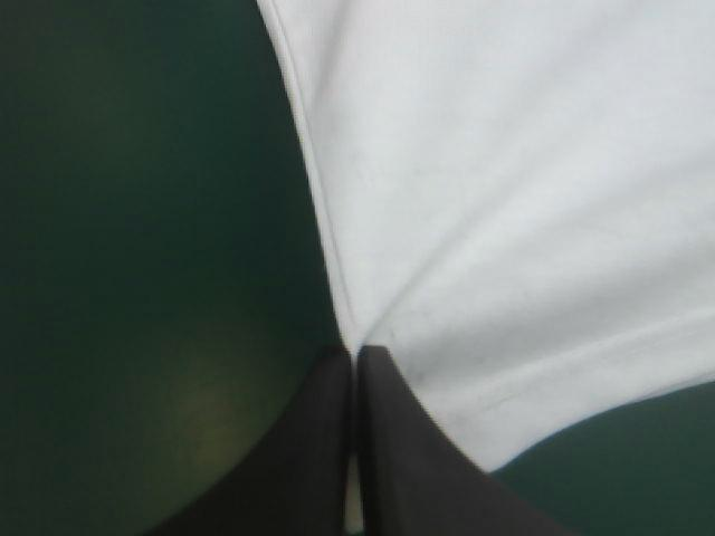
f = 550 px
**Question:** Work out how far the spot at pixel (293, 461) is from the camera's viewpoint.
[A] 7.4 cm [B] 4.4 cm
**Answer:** A

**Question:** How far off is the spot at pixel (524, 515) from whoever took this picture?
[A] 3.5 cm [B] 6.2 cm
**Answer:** B

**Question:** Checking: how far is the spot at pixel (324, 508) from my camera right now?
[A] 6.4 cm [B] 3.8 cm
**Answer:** A

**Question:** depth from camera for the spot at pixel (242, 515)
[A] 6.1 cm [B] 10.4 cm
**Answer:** A

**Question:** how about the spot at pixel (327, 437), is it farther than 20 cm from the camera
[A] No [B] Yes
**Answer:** A

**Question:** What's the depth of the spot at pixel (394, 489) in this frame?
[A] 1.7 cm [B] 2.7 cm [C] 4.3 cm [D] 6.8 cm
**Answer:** D

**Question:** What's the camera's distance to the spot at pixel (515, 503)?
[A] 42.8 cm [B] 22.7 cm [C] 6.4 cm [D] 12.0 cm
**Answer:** C

